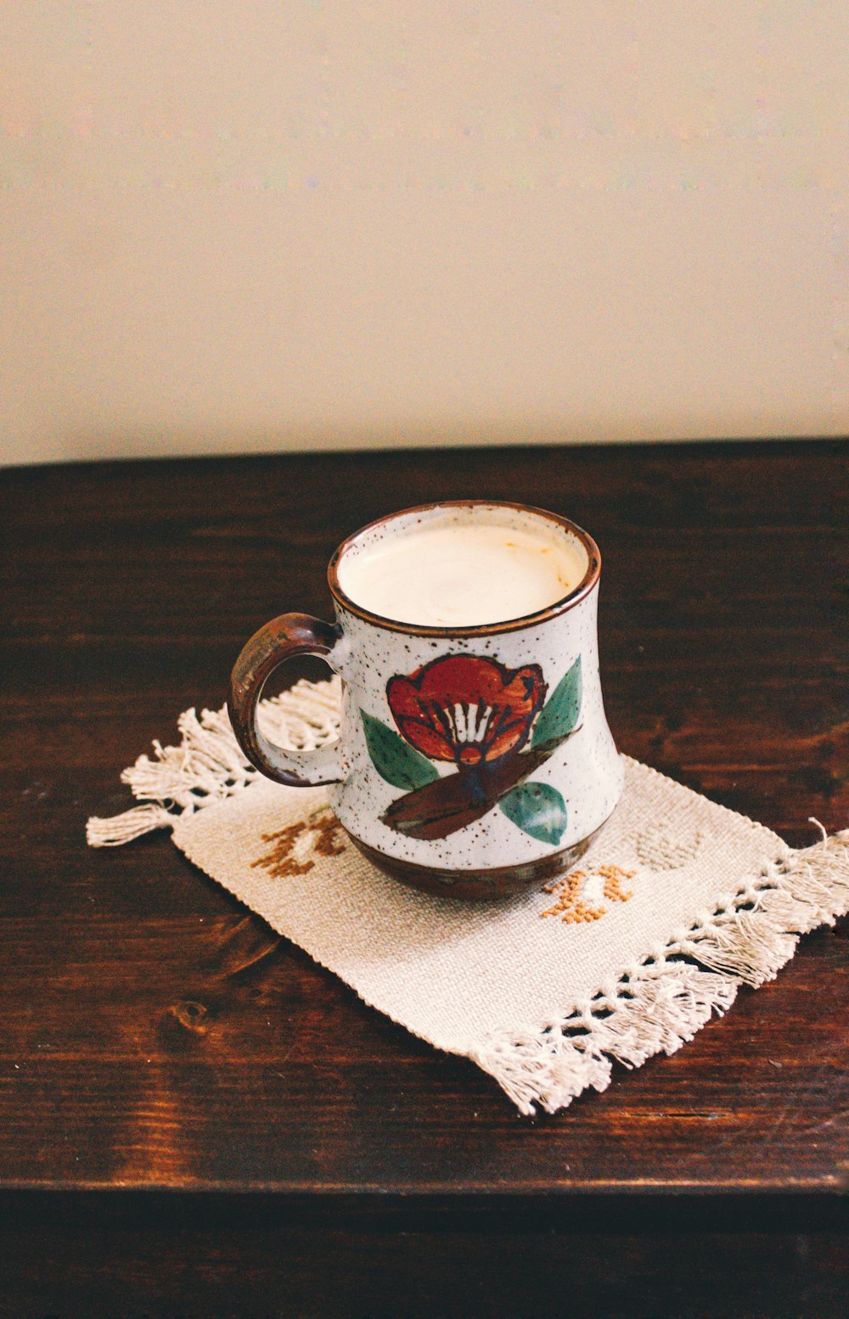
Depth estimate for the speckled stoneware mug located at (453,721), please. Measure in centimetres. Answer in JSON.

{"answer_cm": 48}

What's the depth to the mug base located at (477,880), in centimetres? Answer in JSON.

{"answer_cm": 50}

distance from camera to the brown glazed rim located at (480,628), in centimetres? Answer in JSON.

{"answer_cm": 46}

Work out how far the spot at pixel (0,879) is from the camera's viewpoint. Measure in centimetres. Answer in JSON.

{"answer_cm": 56}

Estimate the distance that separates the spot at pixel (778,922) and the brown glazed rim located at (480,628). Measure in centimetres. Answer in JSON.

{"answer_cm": 14}

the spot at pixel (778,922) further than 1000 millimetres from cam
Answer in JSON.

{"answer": false}

